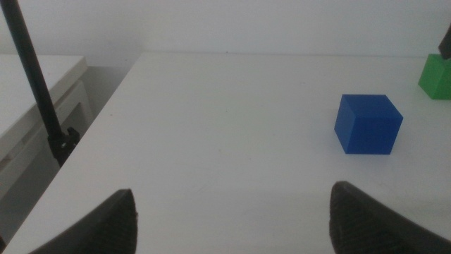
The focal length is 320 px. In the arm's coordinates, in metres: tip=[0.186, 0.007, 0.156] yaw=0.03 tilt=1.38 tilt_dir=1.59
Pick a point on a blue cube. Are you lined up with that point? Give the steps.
Blue cube: pixel (367, 123)
Going straight down, the gripper lands: below the picture
Offset right in the picture: about 0.146 m
Offset up in the picture: about 0.198 m
Picture right, in the arm's axes = (cos(yaw), sin(yaw)) = (cos(0.03), sin(0.03)) = (1.000, 0.030)
Picture up, in the arm's axes = (-sin(yaw), cos(yaw)) = (-0.030, 1.000)
Move = offset right * picture right + offset up * picture up = 0.146 * (1.000, 0.030) + 0.198 * (-0.030, 1.000) = (0.140, 0.202) m
New position = tip + move = (0.186, 0.007) + (0.140, 0.202) = (0.326, 0.209) m
Length of the move = sqrt(0.140^2 + 0.202^2) = 0.246 m
Lined up (within 0.02 m)? 0.246 >= 0.02, so no
